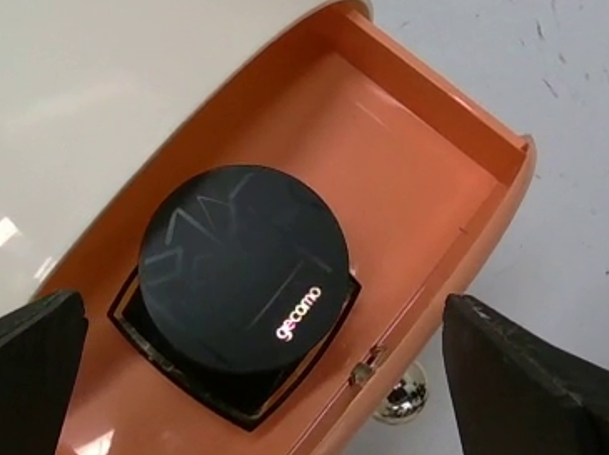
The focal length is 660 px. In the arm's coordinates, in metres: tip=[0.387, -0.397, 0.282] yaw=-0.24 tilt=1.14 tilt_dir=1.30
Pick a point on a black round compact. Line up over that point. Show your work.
Black round compact: pixel (246, 279)
Where the gripper would land: (255, 326)
Error right in the picture ≈ -0.002 m
Error up in the picture ≈ 0.014 m
Picture right, in the arm's axes = (cos(yaw), sin(yaw)) = (cos(-0.24), sin(-0.24)) = (0.971, -0.238)
Picture up, in the arm's axes = (-sin(yaw), cos(yaw)) = (0.238, 0.971)
Move = error right × picture right + error up × picture up = -0.002 × (0.971, -0.238) + 0.014 × (0.238, 0.971) = (0.001, 0.014) m
New position = tip + move = (0.387, -0.397) + (0.001, 0.014) = (0.388, -0.383) m
Distance to move = √(0.001² + 0.014²) = 0.014 m
Lined up before moving (within 0.02 m)? 0.014 < 0.02, so yes
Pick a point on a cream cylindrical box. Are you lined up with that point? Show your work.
Cream cylindrical box: pixel (12, 29)
Where the gripper would land: (255, 326)
Error right in the picture ≈ -0.067 m
Error up in the picture ≈ 0.075 m
Picture right, in the arm's axes = (cos(yaw), sin(yaw)) = (cos(-0.24), sin(-0.24)) = (0.971, -0.238)
Picture up, in the arm's axes = (-sin(yaw), cos(yaw)) = (0.238, 0.971)
Move = error right × picture right + error up × picture up = -0.067 × (0.971, -0.238) + 0.075 × (0.238, 0.971) = (-0.047, 0.089) m
New position = tip + move = (0.387, -0.397) + (-0.047, 0.089) = (0.340, -0.308) m
Distance to move = √((-0.047)² + 0.089²) = 0.101 m
Lined up (within 0.02 m)? 0.101 ≥ 0.02, so no
